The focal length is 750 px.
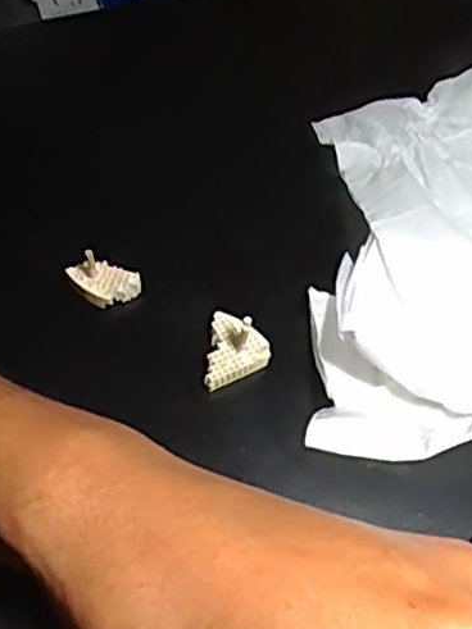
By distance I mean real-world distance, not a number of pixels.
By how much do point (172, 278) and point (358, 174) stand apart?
1.054 feet

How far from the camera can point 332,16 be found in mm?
493

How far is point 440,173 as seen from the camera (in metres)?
0.358

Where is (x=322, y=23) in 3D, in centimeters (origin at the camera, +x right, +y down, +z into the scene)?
(5.7, -19.3, 49.4)

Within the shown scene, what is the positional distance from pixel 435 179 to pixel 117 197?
0.295m

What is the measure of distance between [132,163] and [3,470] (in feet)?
1.356

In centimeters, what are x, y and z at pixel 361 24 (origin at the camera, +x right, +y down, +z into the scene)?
(8.4, -19.6, 50.3)

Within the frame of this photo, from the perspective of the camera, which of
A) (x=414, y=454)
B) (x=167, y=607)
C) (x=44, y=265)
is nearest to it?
(x=167, y=607)

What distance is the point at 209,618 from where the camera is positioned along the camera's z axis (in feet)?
0.474

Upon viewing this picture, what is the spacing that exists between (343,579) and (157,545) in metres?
0.039

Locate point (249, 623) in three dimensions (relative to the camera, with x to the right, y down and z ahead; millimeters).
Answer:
(2, 58, 142)

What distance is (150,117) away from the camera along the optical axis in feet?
1.725

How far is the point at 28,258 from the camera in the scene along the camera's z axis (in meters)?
0.601

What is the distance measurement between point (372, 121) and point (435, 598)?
0.283 m

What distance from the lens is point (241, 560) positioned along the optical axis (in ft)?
0.491

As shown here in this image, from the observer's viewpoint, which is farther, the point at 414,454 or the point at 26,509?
the point at 414,454

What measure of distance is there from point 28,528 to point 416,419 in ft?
0.565

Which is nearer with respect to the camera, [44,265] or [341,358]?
[341,358]

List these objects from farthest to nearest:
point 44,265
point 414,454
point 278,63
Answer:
point 44,265 > point 278,63 > point 414,454

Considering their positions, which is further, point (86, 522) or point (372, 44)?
point (372, 44)

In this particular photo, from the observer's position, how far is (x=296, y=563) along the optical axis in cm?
14.9

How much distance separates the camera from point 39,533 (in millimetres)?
163

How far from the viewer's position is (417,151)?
36.7 cm
